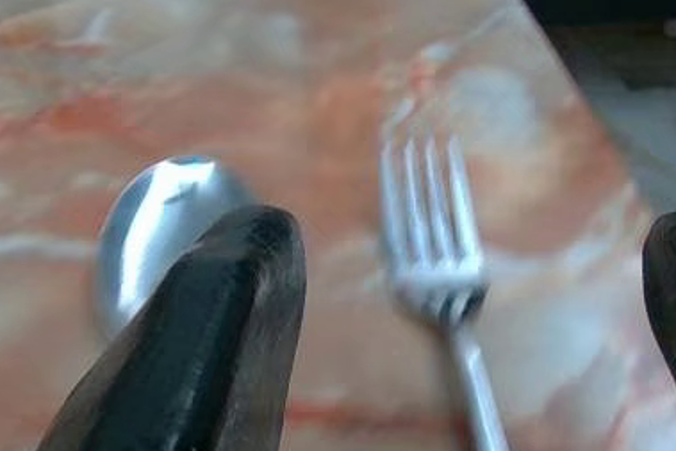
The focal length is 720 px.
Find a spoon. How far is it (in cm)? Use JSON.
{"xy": [182, 193], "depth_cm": 17.5}
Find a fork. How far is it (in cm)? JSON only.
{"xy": [437, 270], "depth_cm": 17.1}
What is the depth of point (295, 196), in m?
0.195
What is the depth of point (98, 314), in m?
0.162
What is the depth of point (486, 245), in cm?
17.9
